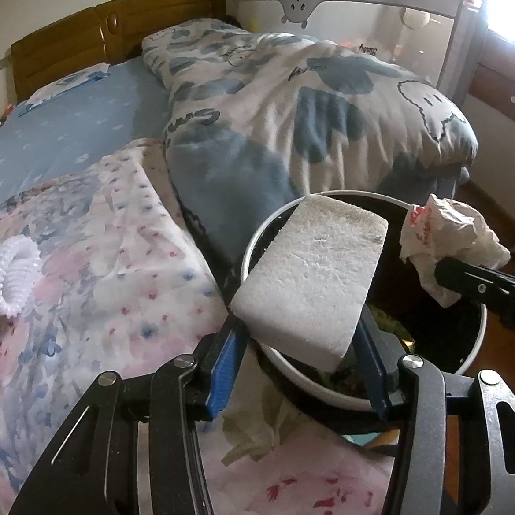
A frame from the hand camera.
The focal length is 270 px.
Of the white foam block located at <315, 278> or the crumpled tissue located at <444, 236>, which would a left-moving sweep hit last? The white foam block.
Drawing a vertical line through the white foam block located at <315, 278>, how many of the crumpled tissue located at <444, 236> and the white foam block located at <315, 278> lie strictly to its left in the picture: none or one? None.
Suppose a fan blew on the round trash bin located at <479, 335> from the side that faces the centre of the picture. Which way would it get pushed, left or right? Right.
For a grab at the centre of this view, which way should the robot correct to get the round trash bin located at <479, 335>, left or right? Right.
